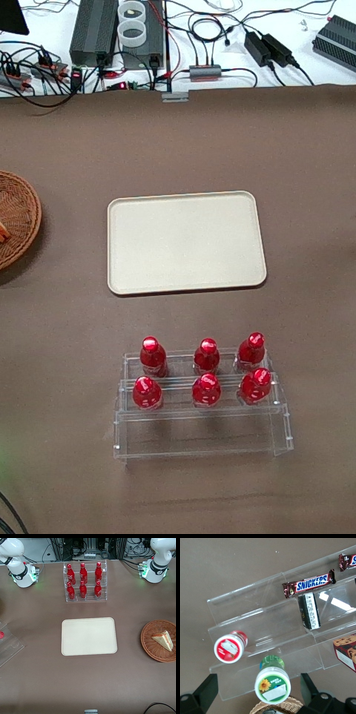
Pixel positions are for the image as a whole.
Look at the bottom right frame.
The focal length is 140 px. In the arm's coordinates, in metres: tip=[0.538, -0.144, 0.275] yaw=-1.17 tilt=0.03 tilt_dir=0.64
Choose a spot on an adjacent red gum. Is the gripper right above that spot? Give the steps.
Adjacent red gum: pixel (231, 646)
Going straight down, the gripper lands at: (266, 634)
Offset right in the picture ≈ -0.062 m
Offset up in the picture ≈ 0.005 m, after correcting for the viewing angle (in raw pixels, the point is below the landing spot)
Picture right, in the arm's axes = (cos(yaw), sin(yaw)) = (cos(-1.17), sin(-1.17)) = (0.390, -0.921)
Picture up, in the arm's axes = (-sin(yaw), cos(yaw)) = (0.921, 0.390)
Move = offset right × picture right + offset up × picture up = -0.062 × (0.390, -0.921) + 0.005 × (0.921, 0.390) = (-0.020, 0.059) m
New position = tip + move = (0.538, -0.144) + (-0.020, 0.059) = (0.518, -0.085) m
Length of the move = √((-0.020)² + 0.059²) = 0.062 m
Lined up (within 0.02 m)? 0.062 ≥ 0.02, so no
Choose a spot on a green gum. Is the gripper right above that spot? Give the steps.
Green gum: pixel (273, 683)
Going straight down, the gripper lands at: (266, 634)
Offset right in the picture ≈ 0.014 m
Offset up in the picture ≈ -0.038 m
Picture right, in the arm's axes = (cos(yaw), sin(yaw)) = (cos(-1.17), sin(-1.17)) = (0.390, -0.921)
Picture up, in the arm's axes = (-sin(yaw), cos(yaw)) = (0.921, 0.390)
Move = offset right × picture right + offset up × picture up = 0.014 × (0.390, -0.921) + (-0.038) × (0.921, 0.390) = (-0.030, -0.028) m
New position = tip + move = (0.538, -0.144) + (-0.030, -0.028) = (0.508, -0.172) m
Length of the move = √((-0.030)² + (-0.028)²) = 0.041 m
Lined up (within 0.02 m)? 0.041 ≥ 0.02, so no
